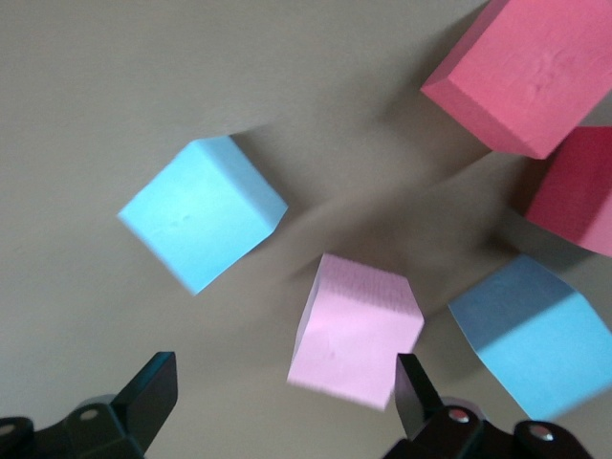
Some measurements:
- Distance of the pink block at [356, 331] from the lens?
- about 20.4 centimeters
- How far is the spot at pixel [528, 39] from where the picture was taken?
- about 15.6 centimeters
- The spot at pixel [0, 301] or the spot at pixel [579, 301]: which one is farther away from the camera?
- the spot at pixel [0, 301]
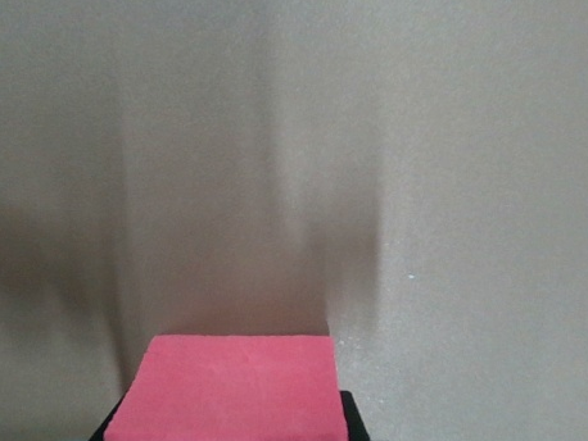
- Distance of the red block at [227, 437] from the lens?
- about 11.6 centimeters
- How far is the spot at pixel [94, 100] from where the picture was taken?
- about 15.3 centimeters
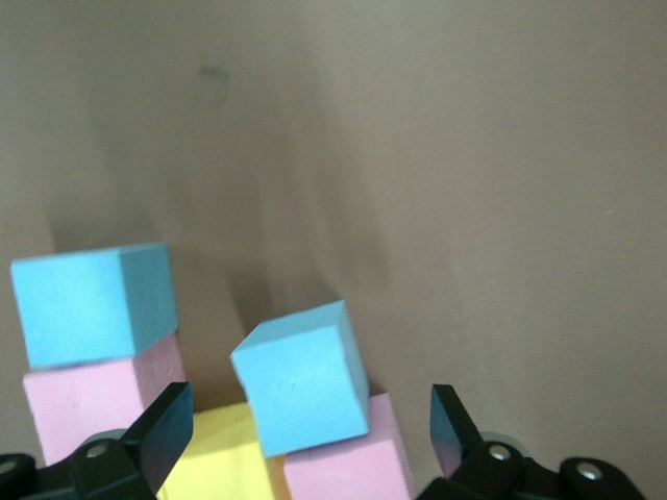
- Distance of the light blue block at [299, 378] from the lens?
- about 19.7 centimeters
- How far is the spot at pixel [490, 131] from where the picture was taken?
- about 24.6 centimeters
